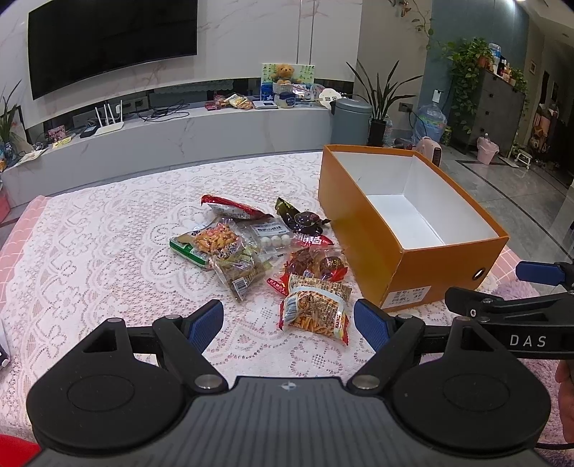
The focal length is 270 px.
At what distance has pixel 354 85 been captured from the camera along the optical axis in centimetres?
178.4

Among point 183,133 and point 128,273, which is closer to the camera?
point 128,273

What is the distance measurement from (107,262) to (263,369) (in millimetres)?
304

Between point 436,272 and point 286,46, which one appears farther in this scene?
point 286,46

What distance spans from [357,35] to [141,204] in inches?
76.35

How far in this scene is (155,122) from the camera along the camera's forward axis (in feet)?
4.359

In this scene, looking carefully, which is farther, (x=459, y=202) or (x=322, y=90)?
(x=322, y=90)

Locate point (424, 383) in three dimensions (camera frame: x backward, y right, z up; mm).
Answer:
(-55, 35, -36)

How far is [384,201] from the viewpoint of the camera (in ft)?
1.823

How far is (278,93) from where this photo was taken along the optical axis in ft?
5.168

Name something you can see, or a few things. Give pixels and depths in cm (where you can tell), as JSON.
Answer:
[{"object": "open orange box", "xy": [409, 251], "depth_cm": 26.3}, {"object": "white lace cloth", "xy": [107, 244]}, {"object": "TV console", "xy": [179, 133], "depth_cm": 141.1}, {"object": "clear wrapper", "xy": [315, 310]}]

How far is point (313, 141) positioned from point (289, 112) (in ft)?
0.907

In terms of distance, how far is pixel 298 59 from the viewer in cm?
154.9

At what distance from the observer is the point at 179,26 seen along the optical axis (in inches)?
42.79

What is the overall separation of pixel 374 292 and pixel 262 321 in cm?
14.7

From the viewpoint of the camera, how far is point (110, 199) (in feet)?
1.662

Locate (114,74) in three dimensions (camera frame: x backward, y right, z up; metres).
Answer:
(-1.188, -1.103, 1.063)

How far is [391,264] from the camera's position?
0.934ft
